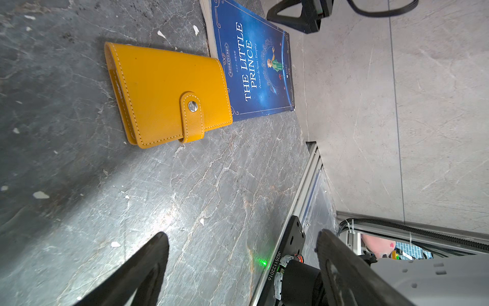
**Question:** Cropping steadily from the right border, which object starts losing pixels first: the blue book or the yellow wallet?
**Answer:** the blue book

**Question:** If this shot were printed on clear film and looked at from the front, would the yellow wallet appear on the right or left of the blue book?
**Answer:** left

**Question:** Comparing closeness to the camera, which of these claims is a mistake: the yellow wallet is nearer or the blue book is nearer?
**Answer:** the blue book is nearer

